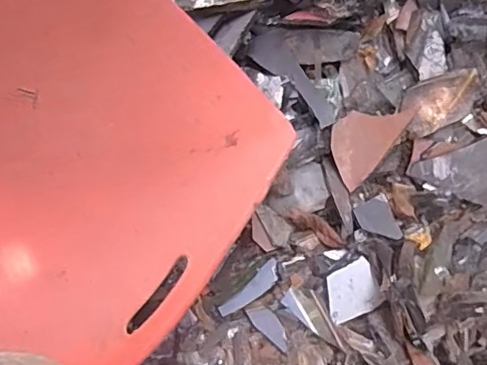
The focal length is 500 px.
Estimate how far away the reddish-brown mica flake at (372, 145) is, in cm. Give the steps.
Edges: (412, 109), (348, 190)
Real span ≈ 12.4 cm
Span in the image = √((412 − 348)² + (190 − 109)²) = 103 px
Distance from the camera = focal length × real span / span in the image = 500 × 12.4 / 103 = 60.2 cm
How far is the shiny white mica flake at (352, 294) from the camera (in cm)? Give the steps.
Edges: (330, 318), (383, 294)
Real span ≈ 6.8 cm
Span in the image = √((383 − 330)² + (318 − 294)²) = 58 px
Distance from the camera = focal length × real span / span in the image = 500 × 6.8 / 58 = 58.6 cm
